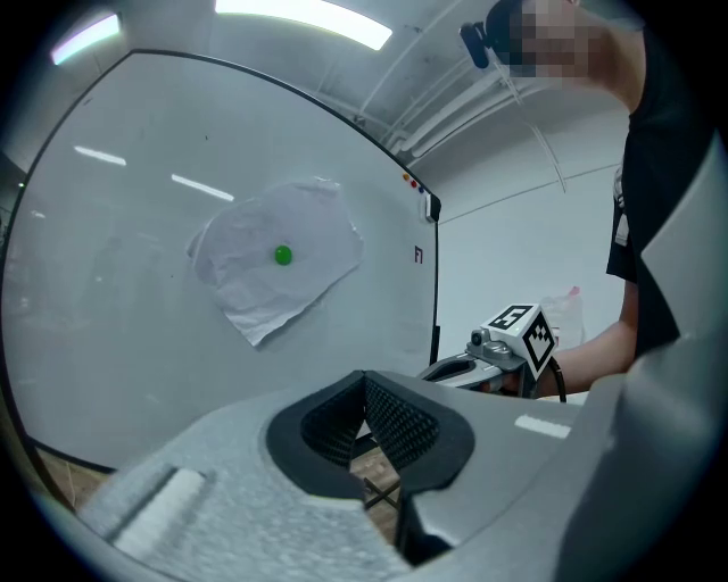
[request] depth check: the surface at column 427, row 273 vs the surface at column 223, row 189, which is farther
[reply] the surface at column 427, row 273
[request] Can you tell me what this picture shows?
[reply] A fisheye view over a gripper shows a whiteboard with a wrinkled sheet of paper held up by a round green object, while a person in a black shirt stands at the right with a hand-held device.
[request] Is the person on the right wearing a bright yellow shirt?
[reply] No, the person's shirt is black.
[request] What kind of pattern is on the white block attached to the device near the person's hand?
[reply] It has black-and-white square markers, like blocky printed codes.
